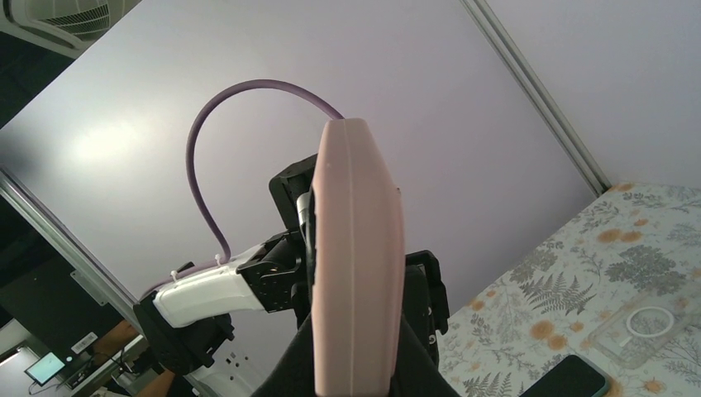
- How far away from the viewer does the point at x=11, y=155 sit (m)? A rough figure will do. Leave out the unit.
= 0.74
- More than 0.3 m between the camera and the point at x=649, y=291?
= yes
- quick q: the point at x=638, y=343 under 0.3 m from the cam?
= no
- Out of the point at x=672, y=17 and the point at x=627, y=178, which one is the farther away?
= point at x=627, y=178
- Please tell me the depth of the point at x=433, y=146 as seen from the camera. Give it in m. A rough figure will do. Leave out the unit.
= 0.81
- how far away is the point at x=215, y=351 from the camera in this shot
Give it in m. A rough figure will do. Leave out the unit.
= 0.49
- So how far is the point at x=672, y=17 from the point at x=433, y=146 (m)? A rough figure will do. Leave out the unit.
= 0.43
